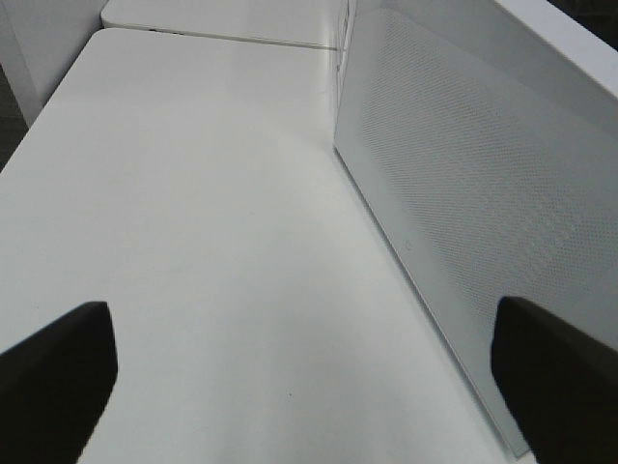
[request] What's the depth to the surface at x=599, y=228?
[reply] I'd say 0.24 m.
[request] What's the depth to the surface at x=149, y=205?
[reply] I'd say 0.49 m.
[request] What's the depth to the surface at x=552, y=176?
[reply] I'd say 0.26 m.
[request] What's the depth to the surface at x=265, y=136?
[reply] I'd say 0.58 m.
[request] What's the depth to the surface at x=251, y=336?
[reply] I'd say 0.40 m.
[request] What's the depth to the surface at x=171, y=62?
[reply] I'd say 0.68 m.
